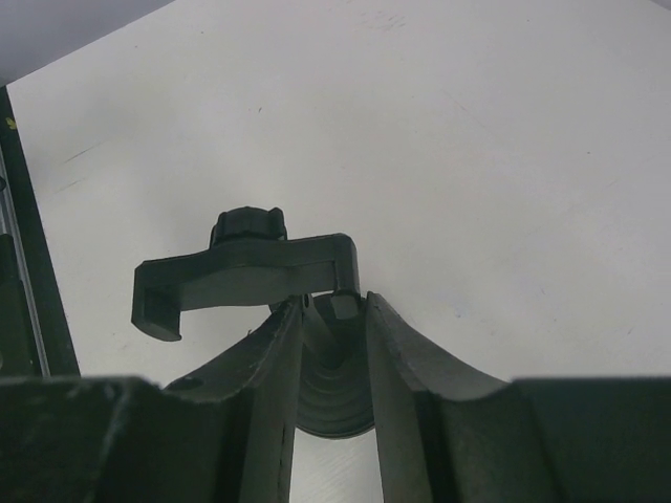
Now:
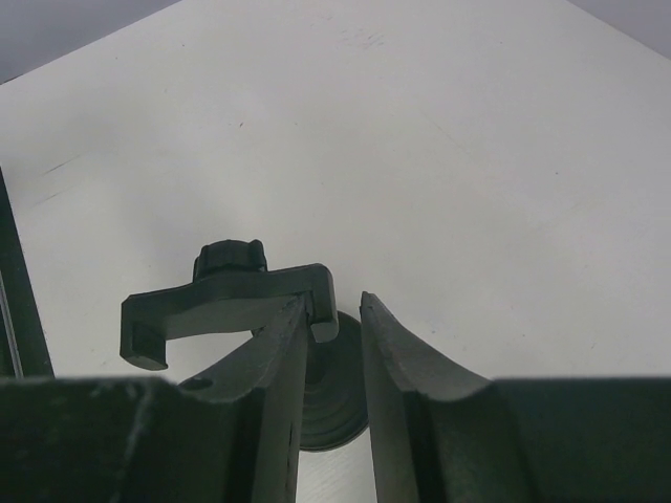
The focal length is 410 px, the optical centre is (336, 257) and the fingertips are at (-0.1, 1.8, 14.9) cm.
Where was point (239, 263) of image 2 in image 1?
[258, 231]
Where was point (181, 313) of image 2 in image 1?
[197, 281]
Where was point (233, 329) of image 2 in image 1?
[250, 302]
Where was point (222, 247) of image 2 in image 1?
[240, 214]
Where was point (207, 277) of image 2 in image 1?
[224, 243]
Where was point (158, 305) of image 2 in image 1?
[173, 272]
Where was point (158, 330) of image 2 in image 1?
[172, 299]
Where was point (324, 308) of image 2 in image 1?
[346, 281]
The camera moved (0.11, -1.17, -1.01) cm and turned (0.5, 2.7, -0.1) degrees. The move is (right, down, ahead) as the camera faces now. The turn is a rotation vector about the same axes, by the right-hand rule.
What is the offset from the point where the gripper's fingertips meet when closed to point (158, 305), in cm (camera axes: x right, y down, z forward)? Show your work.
Same point in image 1: (173, 272)
Lens distortion: small
With the camera's turn undone = (173, 272) rotated by (-0.5, -2.7, 0.1) degrees = (150, 276)
Shift in y = 276 - 305 = -29 px
Pixels from centre = 276 - 257 = 19 px
Depth = (focal length · move down - pixels from centre · move ahead) / shift = (410 · (-1.17) - 19 · (-1.01)) / (-29) = (-479.7 - (-19.19)) / (-29) = -460.51 / (-29) = 15.9 cm
Right of the camera = (x - centre x) · depth / focal length = (158 - 336) · 15.9 / 410 = -6.9 cm
Down from the camera = (y - centre y) · depth / focal length = (305 - 257) · 15.9 / 410 = 1.9 cm
Offset = (right, down, depth) - fingertips = (-6.9, 1.9, 15.9) - (-0.1, 1.8, 14.9) = (-6.8, 0.1, 1.0) cm
Is that point where the fingertips would close? no
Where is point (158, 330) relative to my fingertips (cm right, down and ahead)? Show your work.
Same point in image 1: (172, 299)
Lens distortion: small
With the camera's turn undone = (172, 299) rotated by (-0.5, -2.7, 0.1) degrees = (149, 303)
Shift in y = 303 - 330 = -27 px
Pixels from centre = 303 - 257 = 46 px
Depth = (focal length · move down - pixels from centre · move ahead) / shift = (410 · (-1.17) - 46 · (-1.01)) / (-27) = (-479.7 - (-46.46)) / (-27) = -433.24 / (-27) = 16.0 cm
Right of the camera = (x - centre x) · depth / focal length = (158 - 336) · 16.0 / 410 = -6.9 cm
Down from the camera = (y - centre y) · depth / focal length = (330 - 257) · 16.0 / 410 = 2.8 cm
Offset = (right, down, depth) - fingertips = (-6.9, 2.8, 16.0) - (-0.1, 1.8, 14.9) = (-6.8, 1.0, 1.1) cm
Is that point where the fingertips would close? no
